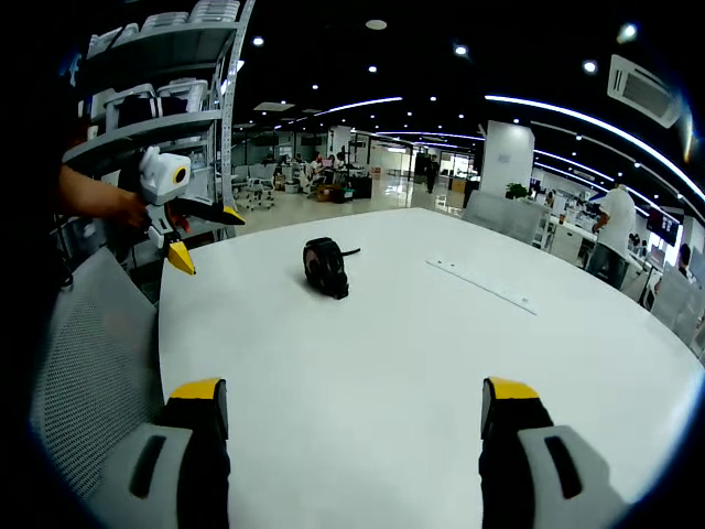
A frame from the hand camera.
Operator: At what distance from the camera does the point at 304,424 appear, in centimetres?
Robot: 19.3 centimetres.
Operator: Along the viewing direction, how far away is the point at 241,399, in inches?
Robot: 8.1 inches.
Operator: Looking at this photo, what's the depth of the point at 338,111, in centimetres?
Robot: 511.7 centimetres.
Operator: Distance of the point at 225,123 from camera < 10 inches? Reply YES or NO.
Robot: NO.
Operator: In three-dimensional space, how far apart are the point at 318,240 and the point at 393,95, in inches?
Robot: 208.0 inches.
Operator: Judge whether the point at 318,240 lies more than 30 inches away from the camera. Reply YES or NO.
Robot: NO.
